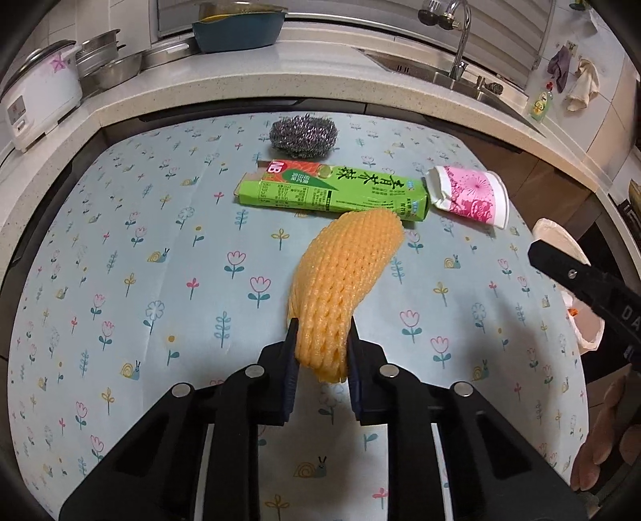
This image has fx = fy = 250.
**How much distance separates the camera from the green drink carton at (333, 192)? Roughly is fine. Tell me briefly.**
20 cm.

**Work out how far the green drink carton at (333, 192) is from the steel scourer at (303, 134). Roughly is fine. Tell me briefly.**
Best guess: 8 cm.

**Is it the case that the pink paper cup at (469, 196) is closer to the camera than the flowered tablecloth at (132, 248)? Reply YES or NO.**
NO

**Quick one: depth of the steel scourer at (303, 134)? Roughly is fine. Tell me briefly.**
Depth: 23 cm.

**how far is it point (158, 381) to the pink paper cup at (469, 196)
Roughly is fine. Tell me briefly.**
Looks like 31 cm.

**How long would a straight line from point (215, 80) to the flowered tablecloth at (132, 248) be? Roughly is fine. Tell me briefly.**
~28 cm

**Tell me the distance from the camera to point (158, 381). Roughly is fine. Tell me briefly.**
12 cm or so.

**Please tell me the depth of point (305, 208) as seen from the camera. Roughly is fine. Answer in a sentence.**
I'd estimate 20 cm.

